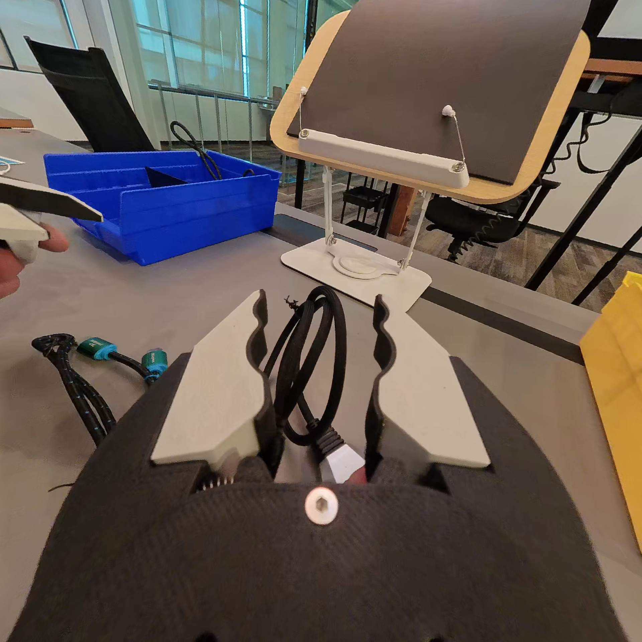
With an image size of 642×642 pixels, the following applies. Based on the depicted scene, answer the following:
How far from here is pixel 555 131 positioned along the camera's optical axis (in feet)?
0.948

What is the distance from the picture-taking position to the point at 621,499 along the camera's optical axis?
21.2cm

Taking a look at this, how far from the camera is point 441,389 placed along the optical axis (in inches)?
3.11

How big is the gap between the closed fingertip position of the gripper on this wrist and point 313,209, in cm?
318.8

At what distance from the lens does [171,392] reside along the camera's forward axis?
77 millimetres

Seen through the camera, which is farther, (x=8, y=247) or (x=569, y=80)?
(x=569, y=80)

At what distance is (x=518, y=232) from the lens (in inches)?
64.28

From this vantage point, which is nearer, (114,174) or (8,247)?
(8,247)

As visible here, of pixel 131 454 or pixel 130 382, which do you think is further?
pixel 130 382

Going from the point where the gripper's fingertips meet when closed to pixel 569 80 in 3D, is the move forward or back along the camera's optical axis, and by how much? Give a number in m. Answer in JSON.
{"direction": "forward", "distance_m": 0.142}

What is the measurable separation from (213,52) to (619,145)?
236.55 inches

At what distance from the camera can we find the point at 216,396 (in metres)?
0.075

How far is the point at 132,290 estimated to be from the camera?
0.337 metres

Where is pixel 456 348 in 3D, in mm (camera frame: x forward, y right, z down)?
(332, 167, 34)

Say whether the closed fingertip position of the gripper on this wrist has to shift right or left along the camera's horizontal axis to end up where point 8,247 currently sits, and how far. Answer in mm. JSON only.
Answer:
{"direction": "left", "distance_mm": 244}

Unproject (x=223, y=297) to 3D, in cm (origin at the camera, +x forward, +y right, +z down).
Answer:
(35.1, -12.7, -3.1)

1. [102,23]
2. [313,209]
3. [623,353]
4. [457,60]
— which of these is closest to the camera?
[623,353]

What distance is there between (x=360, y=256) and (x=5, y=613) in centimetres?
48.4

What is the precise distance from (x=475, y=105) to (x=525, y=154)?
0.279 feet

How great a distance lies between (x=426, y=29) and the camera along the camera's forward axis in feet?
1.141

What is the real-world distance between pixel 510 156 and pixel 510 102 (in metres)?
0.069

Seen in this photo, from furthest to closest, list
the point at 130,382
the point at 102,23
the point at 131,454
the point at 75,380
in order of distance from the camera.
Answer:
1. the point at 102,23
2. the point at 130,382
3. the point at 75,380
4. the point at 131,454

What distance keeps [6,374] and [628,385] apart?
55.0cm

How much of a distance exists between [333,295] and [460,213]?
1776mm

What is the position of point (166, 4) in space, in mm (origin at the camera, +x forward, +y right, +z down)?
(3931, -2257, -4619)

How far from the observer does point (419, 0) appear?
362mm

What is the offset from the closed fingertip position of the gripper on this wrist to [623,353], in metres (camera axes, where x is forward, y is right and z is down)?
(0.120, 0.305, 0.047)
